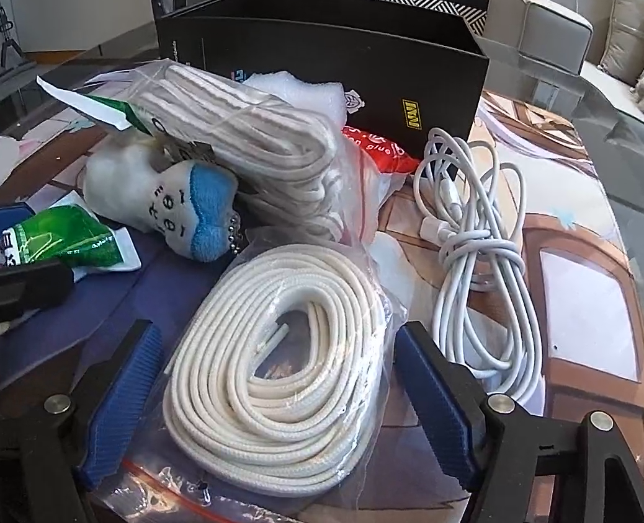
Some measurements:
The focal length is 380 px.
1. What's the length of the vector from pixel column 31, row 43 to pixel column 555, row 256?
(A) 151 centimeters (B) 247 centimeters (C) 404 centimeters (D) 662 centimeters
(B) 247 centimeters
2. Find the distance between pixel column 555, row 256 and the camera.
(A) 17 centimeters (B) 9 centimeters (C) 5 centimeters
(A) 17 centimeters
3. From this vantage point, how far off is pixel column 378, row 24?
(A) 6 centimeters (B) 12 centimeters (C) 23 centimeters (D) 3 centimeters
(C) 23 centimeters
